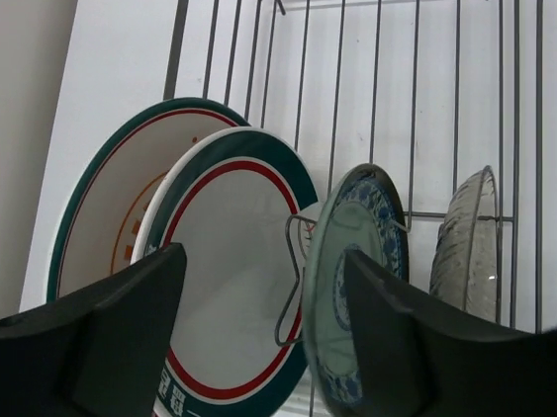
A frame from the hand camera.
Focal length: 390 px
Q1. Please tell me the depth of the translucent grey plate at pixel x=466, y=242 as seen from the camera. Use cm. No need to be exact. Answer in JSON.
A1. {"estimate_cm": 18}

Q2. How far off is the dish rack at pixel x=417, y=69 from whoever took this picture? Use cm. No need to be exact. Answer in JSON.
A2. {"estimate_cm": 33}

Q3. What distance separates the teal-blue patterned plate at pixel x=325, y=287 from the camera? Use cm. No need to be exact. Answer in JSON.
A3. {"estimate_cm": 21}

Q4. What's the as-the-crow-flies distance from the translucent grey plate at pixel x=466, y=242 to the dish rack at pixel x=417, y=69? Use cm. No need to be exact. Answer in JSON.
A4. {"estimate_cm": 20}

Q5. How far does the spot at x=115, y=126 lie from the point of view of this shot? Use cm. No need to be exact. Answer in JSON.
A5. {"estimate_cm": 39}

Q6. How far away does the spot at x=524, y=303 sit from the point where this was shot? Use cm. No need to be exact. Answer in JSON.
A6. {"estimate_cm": 28}

